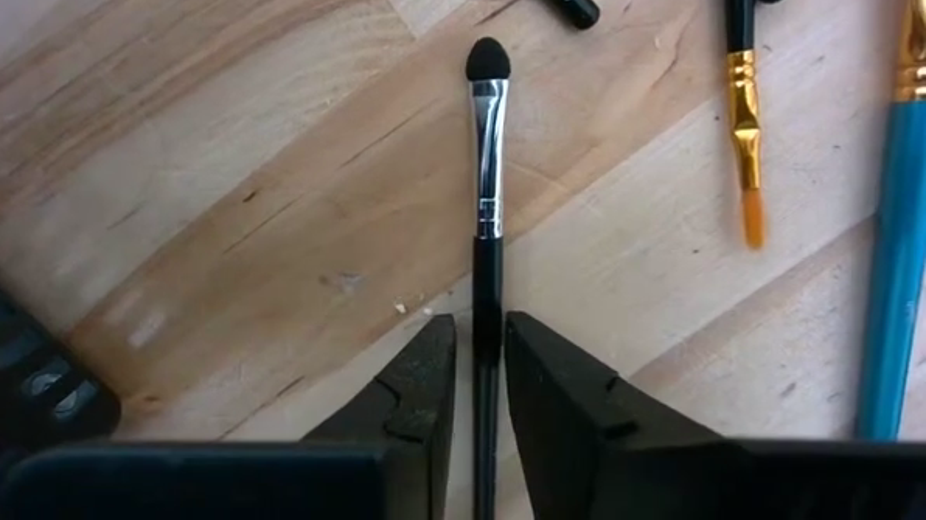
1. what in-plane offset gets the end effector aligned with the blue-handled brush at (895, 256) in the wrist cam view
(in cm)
right: 8.8 and up: 1.7
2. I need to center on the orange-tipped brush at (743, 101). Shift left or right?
right
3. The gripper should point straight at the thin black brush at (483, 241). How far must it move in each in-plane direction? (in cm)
right: 0.0 and up: 2.1
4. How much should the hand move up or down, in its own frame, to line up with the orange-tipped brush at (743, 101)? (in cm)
up: 4.8
